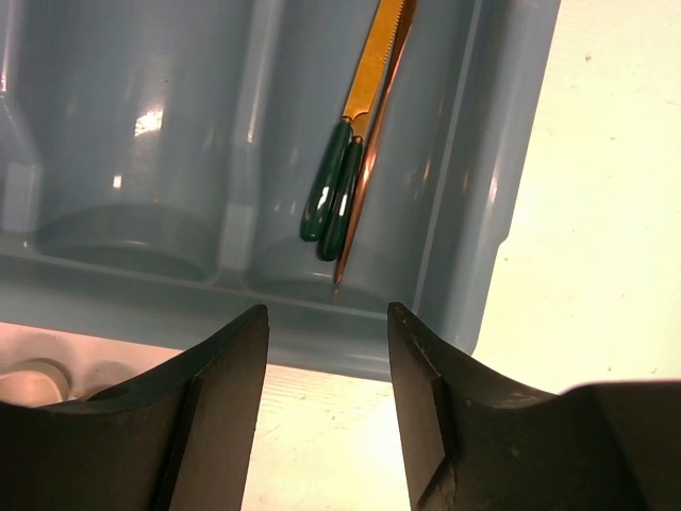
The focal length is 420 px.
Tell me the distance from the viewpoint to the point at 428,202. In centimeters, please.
Around 25.5 centimetres

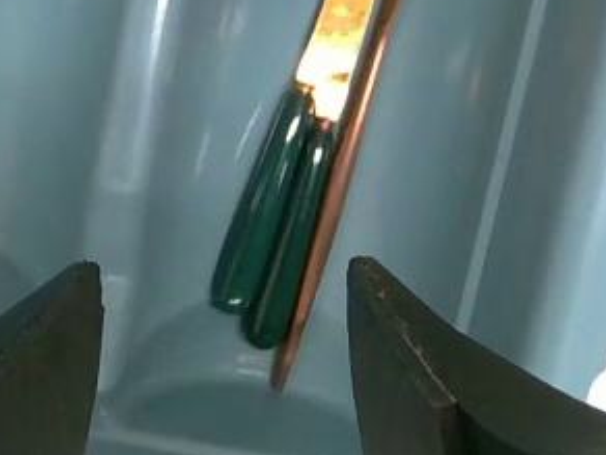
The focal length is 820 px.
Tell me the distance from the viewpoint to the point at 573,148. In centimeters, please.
Around 22.2 centimetres

